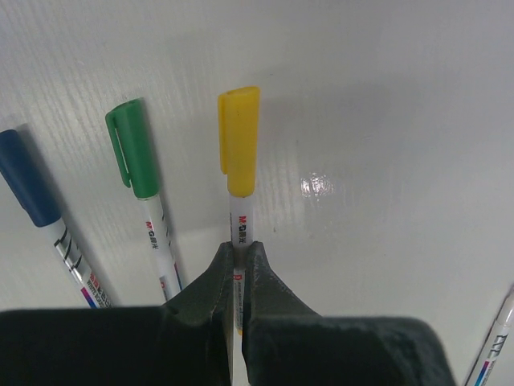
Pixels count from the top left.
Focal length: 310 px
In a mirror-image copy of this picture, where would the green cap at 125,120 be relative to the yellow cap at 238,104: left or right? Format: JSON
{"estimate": "right"}
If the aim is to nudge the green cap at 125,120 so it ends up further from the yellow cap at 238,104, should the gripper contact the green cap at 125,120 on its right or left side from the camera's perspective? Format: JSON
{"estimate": "right"}
